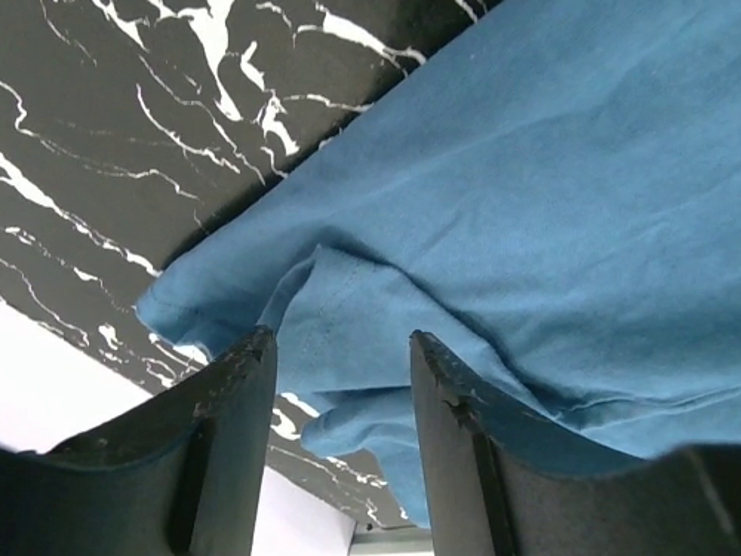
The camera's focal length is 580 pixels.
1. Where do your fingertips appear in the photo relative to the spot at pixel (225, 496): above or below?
In the photo, the fingertips are above the spot at pixel (225, 496).
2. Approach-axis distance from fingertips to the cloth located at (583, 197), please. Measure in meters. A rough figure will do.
It's 0.03 m.
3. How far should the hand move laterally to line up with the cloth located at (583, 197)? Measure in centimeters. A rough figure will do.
Should be 6 cm to the right.
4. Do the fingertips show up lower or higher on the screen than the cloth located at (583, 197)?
In the image, the fingertips appear lower than the cloth located at (583, 197).
